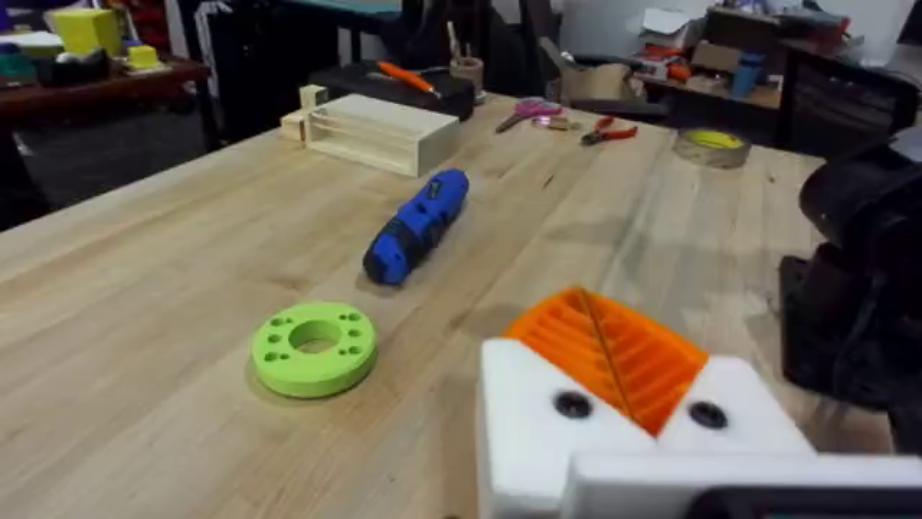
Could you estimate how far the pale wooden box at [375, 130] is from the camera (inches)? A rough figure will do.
The pale wooden box at [375, 130] sits about 28 in away.

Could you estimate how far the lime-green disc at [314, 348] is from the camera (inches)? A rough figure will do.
The lime-green disc at [314, 348] sits about 16 in away.

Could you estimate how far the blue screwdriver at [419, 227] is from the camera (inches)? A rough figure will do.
The blue screwdriver at [419, 227] sits about 20 in away.

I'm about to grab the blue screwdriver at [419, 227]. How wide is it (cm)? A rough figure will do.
5 cm wide.

